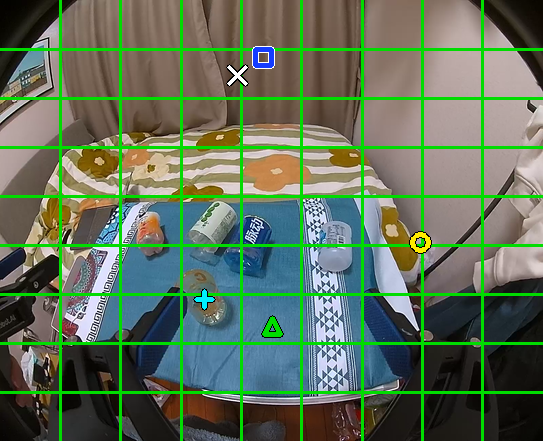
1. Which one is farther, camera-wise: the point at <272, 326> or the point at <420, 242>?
The point at <420, 242>
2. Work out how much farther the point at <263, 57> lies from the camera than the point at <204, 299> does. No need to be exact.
76 centimetres
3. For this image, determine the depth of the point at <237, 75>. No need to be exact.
110 centimetres
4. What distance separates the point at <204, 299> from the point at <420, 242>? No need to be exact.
84 centimetres
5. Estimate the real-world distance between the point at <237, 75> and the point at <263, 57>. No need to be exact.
22 centimetres
